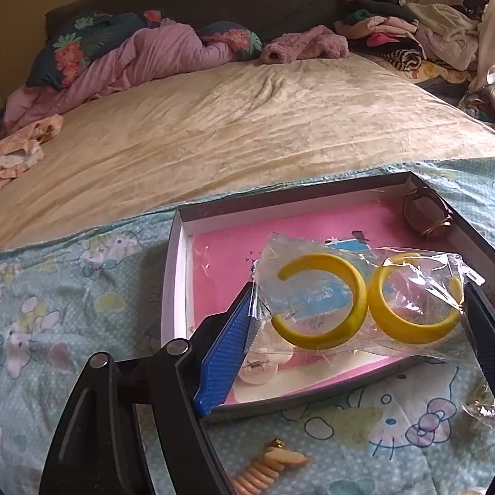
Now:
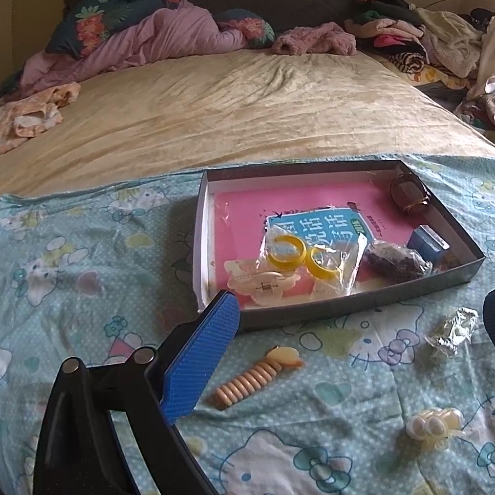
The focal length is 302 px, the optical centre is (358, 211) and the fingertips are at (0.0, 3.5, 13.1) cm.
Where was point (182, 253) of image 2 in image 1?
[155, 316]
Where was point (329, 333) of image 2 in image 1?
[341, 415]
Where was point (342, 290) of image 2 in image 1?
[353, 354]
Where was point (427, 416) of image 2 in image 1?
out of view
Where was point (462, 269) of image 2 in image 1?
out of view
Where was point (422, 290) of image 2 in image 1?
[455, 342]
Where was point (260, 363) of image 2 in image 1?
[257, 465]
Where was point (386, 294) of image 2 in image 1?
[410, 359]
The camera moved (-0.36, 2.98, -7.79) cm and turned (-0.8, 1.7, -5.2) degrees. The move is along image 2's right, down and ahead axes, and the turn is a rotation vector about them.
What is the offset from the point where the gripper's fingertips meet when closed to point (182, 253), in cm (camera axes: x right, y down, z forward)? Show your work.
Match in image 1: (155, 316)
Lens distortion: too large to triangulate
Depth ≈ 29.0 cm
Right of the camera ≈ -19.5 cm
Down from the camera ≈ 4.6 cm
From the fingertips = (right, down, depth) - fingertips = (-19.5, 4.6, 29.0) - (0.0, 3.5, 13.1) = (-19.5, 1.1, 15.9) cm
Would the fingertips close on that exact spot? no
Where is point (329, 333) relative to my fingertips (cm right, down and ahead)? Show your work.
Match in image 1: (341, 415)
Lens distortion: too large to triangulate
Depth ≈ 25.7 cm
Right of the camera ≈ -2.7 cm
Down from the camera ≈ 11.0 cm
From the fingertips = (right, down, depth) - fingertips = (-2.7, 11.0, 25.7) - (0.0, 3.5, 13.1) = (-2.7, 7.5, 12.6) cm
Would the fingertips close on that exact spot? no
